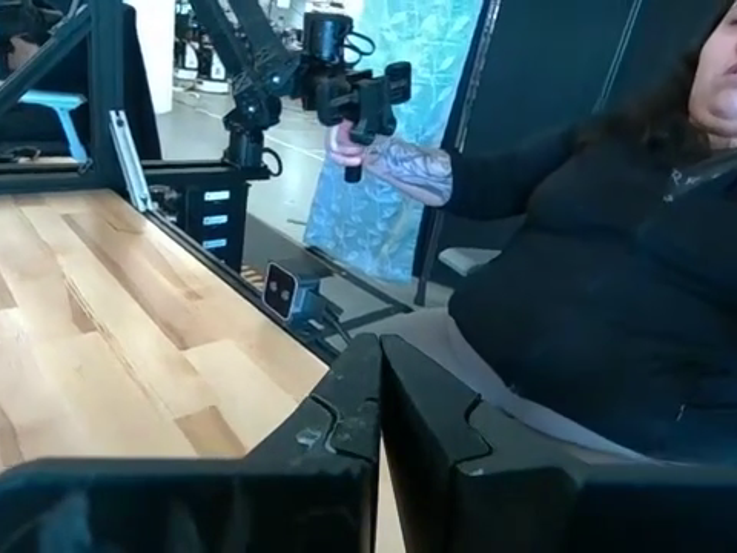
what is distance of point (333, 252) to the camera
~287.9 cm
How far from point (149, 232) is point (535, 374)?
~53.4 cm
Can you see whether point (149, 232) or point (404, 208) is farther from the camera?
point (404, 208)
